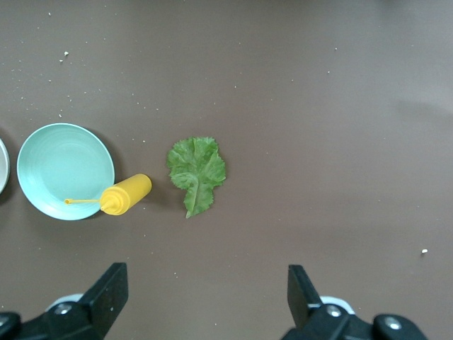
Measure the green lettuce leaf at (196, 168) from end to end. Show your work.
True size ≈ 14.3 cm
Endpoints: (185, 140), (210, 204)
Apparent size = √((210 - 185)² + (204 - 140)²) = 69 px
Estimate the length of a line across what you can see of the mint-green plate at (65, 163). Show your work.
True size ≈ 19.7 cm
Endpoints: (42, 212), (86, 129)
Apparent size = √((86 - 42)² + (212 - 129)²) = 94 px
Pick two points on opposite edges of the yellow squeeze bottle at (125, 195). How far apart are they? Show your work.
True size ≈ 4.4 cm
Endpoints: (119, 182), (131, 206)
Apparent size = √((131 - 119)² + (206 - 182)²) = 27 px
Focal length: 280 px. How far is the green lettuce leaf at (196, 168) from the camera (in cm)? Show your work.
Depth = focal length × true size / apparent size = 280 × 14.3 / 69 = 58.0 cm
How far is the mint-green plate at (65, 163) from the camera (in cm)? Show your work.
Depth = focal length × true size / apparent size = 280 × 19.7 / 94 = 58.7 cm
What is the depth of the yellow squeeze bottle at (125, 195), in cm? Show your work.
Depth = focal length × true size / apparent size = 280 × 4.4 / 27 = 45.6 cm
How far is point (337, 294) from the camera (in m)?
0.605
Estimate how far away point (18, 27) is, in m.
0.534
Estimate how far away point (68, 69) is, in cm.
54.3
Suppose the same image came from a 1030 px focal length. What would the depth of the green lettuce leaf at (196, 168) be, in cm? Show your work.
Depth = focal length × true size / apparent size = 1030 × 14.3 / 69 = 213.5 cm
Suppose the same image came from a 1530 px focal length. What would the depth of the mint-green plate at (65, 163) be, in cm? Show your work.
Depth = focal length × true size / apparent size = 1530 × 19.7 / 94 = 320.6 cm
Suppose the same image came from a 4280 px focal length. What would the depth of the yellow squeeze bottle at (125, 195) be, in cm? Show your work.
Depth = focal length × true size / apparent size = 4280 × 4.4 / 27 = 697.5 cm
